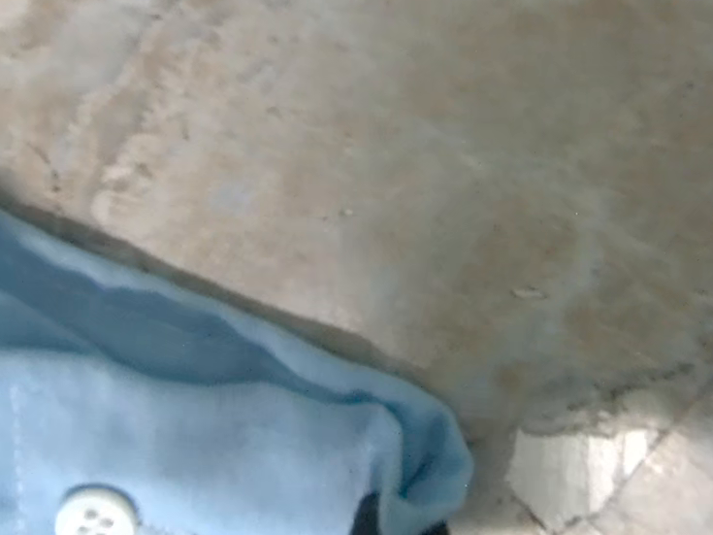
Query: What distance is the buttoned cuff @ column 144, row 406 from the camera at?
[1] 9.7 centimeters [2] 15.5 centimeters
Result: [1]
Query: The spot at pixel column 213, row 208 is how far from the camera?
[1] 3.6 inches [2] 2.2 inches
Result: [1]
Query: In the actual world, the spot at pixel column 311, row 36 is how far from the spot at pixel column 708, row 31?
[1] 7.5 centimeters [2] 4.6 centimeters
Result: [2]
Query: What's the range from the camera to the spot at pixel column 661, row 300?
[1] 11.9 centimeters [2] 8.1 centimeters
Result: [2]
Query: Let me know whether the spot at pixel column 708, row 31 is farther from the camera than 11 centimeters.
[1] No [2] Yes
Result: [1]
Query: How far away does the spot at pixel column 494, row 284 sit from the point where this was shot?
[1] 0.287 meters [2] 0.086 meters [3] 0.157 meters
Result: [2]
